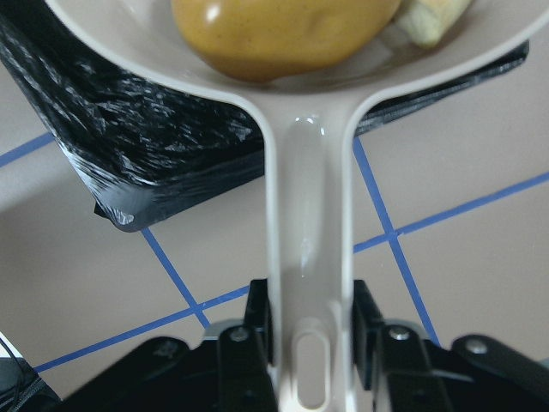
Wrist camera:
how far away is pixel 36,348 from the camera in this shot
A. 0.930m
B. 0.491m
B. 0.491m
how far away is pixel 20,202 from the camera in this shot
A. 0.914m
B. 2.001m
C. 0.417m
C. 0.417m
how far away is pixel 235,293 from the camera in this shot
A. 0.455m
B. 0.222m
A. 0.455m
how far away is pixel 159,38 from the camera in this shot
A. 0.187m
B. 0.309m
A. 0.187m
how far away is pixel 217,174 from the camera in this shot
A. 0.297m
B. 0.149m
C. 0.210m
A. 0.297m
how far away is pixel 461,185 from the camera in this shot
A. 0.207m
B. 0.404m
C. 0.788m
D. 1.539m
B. 0.404m
